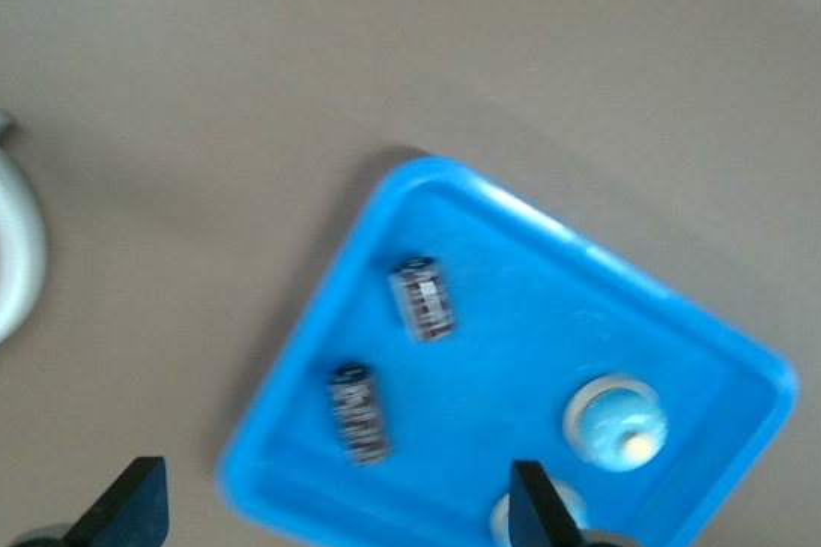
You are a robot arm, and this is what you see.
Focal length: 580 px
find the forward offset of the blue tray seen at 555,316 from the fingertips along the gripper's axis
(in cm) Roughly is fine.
Along the tool axis, the blue tray seen at 555,316 sits beyond the tool tip by 23 cm.

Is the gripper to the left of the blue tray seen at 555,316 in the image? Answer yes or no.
Yes.

